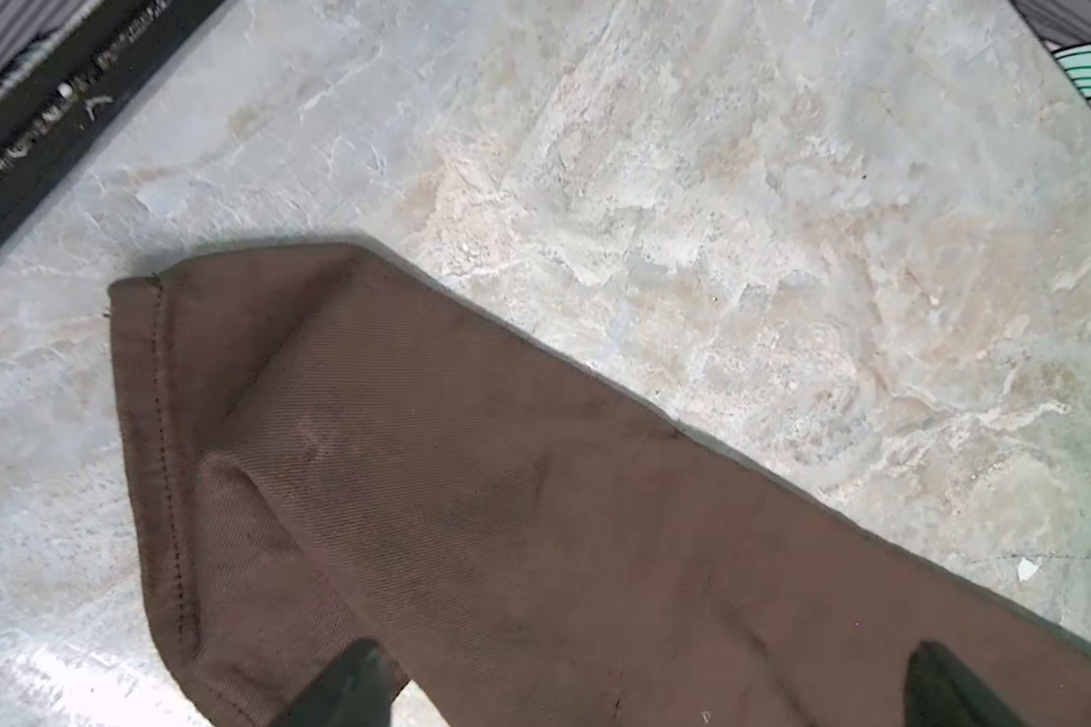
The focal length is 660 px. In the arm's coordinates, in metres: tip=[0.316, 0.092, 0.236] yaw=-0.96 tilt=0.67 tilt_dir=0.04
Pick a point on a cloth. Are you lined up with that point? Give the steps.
Cloth: pixel (655, 633)
Going straight down, the gripper lands at: (441, 458)
Offset right in the picture ~ 0.111 m
Offset up in the picture ~ -0.092 m
Picture right, in the arm's axes = (cos(yaw), sin(yaw)) = (cos(-0.96), sin(-0.96)) = (0.574, -0.819)
Picture up, in the arm's axes = (-sin(yaw), cos(yaw)) = (0.819, 0.574)
Move = offset right * picture right + offset up * picture up = 0.111 * (0.574, -0.819) + (-0.092) * (0.819, 0.574) = (-0.012, -0.144) m
New position = tip + move = (0.316, 0.092) + (-0.012, -0.144) = (0.304, -0.052) m
Distance to move = sqrt((-0.012)**2 + (-0.144)**2) = 0.144 m
Lined up (within 0.02 m)? 0.144 >= 0.02, so no
